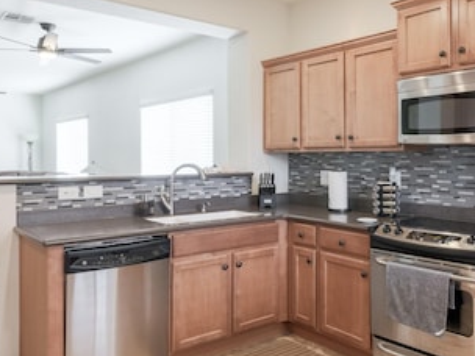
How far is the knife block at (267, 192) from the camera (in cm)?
397.5
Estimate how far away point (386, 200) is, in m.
3.373
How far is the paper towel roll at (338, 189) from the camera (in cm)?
366.2
